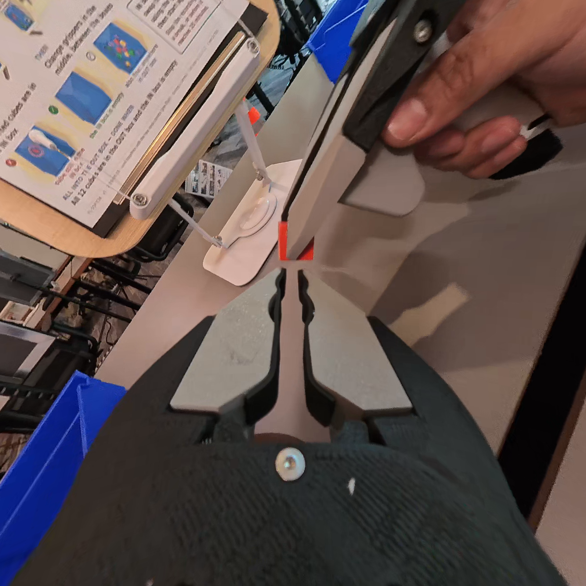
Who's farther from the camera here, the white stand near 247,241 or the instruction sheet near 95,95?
The white stand, it's more distant.
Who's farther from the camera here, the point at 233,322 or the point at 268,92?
The point at 268,92, it's more distant.
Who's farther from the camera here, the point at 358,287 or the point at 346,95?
The point at 358,287, it's more distant.
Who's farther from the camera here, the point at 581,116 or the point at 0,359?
The point at 0,359, it's more distant.
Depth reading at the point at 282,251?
The point at 282,251 sits about 14.4 cm away.
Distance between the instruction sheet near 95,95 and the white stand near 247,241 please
The distance is about 21.3 cm.
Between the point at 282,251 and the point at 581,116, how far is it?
The distance is about 16.2 cm.
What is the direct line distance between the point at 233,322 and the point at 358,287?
approx 15.7 cm
